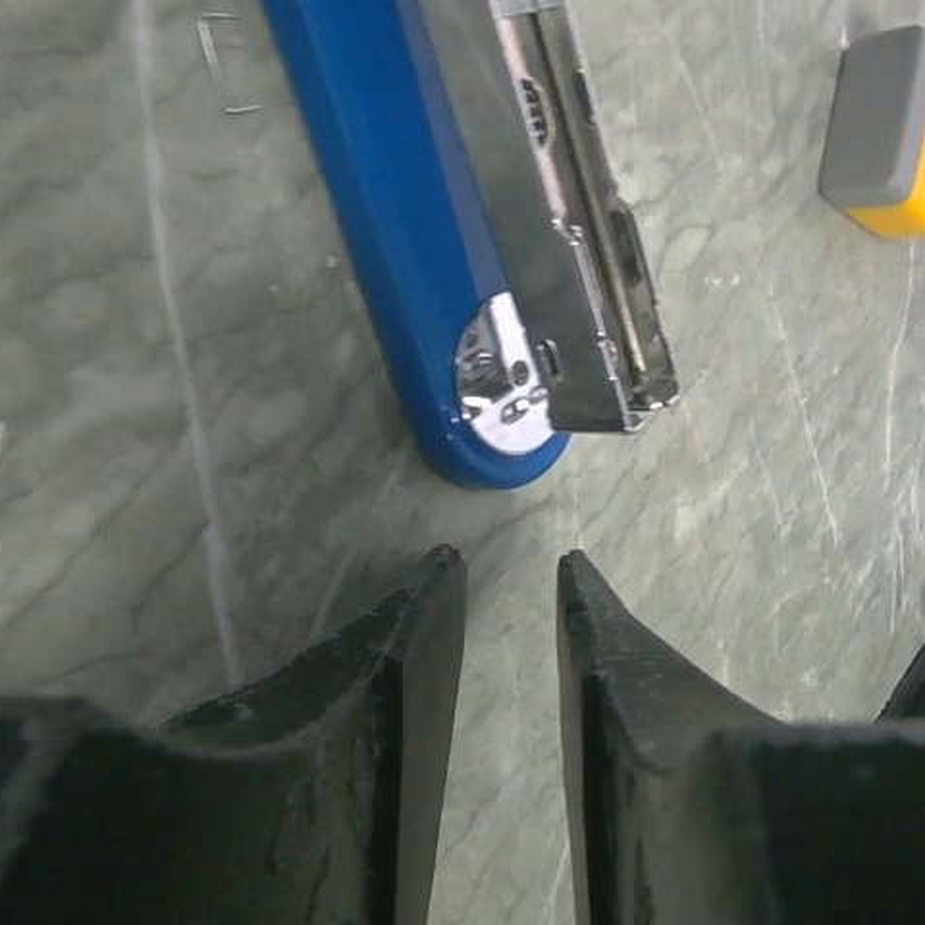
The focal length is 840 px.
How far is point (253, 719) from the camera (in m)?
0.07
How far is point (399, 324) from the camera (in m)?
0.13
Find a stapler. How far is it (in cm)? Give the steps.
Pixel: (442, 87)
Edges: (353, 256), (608, 169)
Apparent span = √((608 − 353)² + (256 − 169)²) = 269 px
True span ≈ 4.1 cm
Depth = focal length × true span ÷ apparent span = 840 × 4.1 ÷ 269 = 12.8 cm
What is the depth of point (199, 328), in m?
0.12
